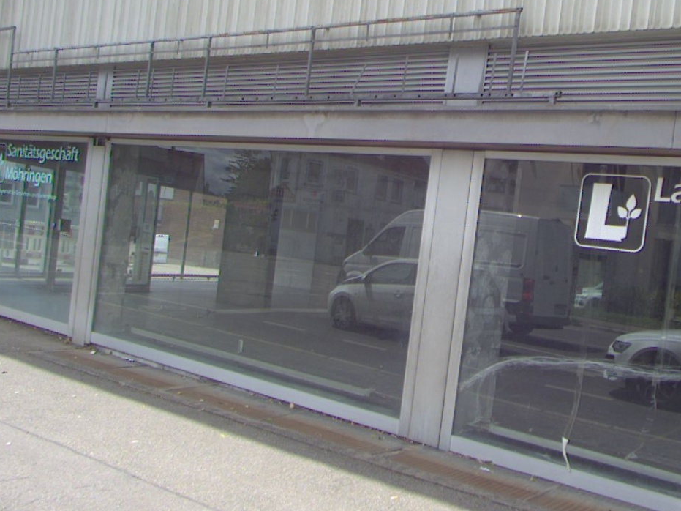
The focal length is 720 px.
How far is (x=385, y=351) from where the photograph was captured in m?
9.97

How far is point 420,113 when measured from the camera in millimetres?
5479

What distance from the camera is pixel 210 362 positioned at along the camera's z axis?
7510 mm

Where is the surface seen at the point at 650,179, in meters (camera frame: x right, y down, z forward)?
(2.06, -0.49, 4.57)

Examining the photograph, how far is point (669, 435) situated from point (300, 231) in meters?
14.8

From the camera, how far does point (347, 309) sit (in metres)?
12.9

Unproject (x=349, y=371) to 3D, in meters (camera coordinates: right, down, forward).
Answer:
(0.11, 1.22, 7.89)

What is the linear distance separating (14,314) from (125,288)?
178 cm

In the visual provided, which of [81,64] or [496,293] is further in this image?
[81,64]

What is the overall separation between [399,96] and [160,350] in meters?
3.92

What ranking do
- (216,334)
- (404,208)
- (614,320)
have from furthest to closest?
(614,320)
(404,208)
(216,334)

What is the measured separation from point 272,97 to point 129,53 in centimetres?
224

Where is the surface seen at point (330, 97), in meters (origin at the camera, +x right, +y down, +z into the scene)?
(-0.07, -1.33, 6.49)

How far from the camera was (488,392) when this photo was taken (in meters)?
5.86

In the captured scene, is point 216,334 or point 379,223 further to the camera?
point 379,223

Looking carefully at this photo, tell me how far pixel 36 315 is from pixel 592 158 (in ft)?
24.0

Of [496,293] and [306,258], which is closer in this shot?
[496,293]

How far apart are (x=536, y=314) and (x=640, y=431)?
11254mm

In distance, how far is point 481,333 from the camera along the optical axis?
5685 millimetres

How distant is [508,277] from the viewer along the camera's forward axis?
5.95m

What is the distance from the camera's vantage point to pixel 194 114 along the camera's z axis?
7.20 meters

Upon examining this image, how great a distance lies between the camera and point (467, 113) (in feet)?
17.0

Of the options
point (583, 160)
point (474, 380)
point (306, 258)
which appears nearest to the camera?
point (583, 160)
